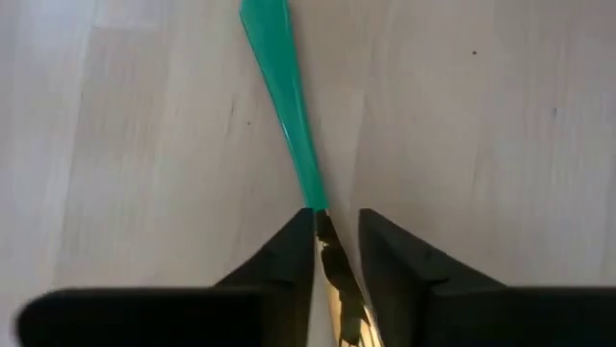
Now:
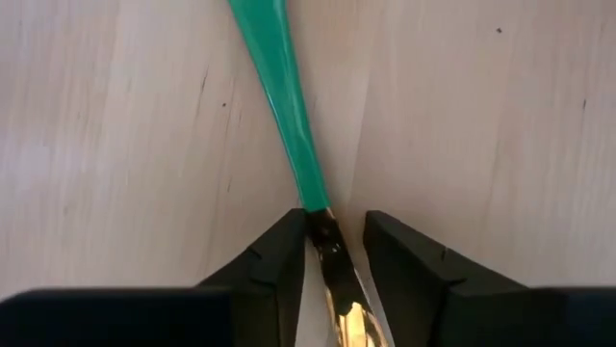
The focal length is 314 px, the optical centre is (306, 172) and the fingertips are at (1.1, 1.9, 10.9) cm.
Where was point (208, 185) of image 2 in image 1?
[237, 188]
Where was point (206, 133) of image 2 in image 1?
[235, 146]
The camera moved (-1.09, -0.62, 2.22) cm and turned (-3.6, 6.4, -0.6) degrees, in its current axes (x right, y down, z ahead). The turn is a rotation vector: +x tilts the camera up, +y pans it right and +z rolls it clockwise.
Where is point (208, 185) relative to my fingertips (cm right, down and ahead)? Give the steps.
Match in image 1: (237, 188)
Lens distortion: small
With the camera's turn undone = (237, 188) rotated by (3.6, -6.4, 0.6) degrees = (199, 167)
Disparity in y = 167 - 185 = -18 px
Pixels from centre = 167 - 172 = -5 px
Depth = (focal length * move down - pixels from centre * move ahead) / disparity = (314 * (-0.62) - (-5) * 2.22) / (-18) = (-194.68 - (-11.1)) / (-18) = -183.58 / (-18) = 10.2 cm
Right of the camera = (x - centre x) * depth / focal length = (208 - 306) * 10.2 / 314 = -3.2 cm
Down from the camera = (y - centre y) * depth / focal length = (185 - 172) * 10.2 / 314 = 0.4 cm
From the fingertips = (right, down, depth) - fingertips = (-3.2, 0.4, 10.2) - (1.1, 1.9, 10.9) = (-4.3, -1.5, -0.7) cm
Between the fingers? maybe
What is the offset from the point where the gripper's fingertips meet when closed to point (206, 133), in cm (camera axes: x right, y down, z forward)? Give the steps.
Match in image 1: (235, 146)
Lens distortion: small
With the camera's turn undone = (235, 146) rotated by (3.6, -6.4, 0.6) degrees = (197, 124)
Disparity in x = 197 - 206 = -9 px, too small to triangulate
Estimated depth ~ 10.0 cm
Right of the camera = (x - centre x) * depth / focal length = (206 - 306) * 10.0 / 314 = -3.2 cm
Down from the camera = (y - centre y) * depth / focal length = (133 - 172) * 10.0 / 314 = -1.2 cm
From the fingertips = (right, down, depth) - fingertips = (-3.2, -1.2, 10.0) - (1.1, 1.9, 10.9) = (-4.3, -3.1, -0.9) cm
Between the fingers? no
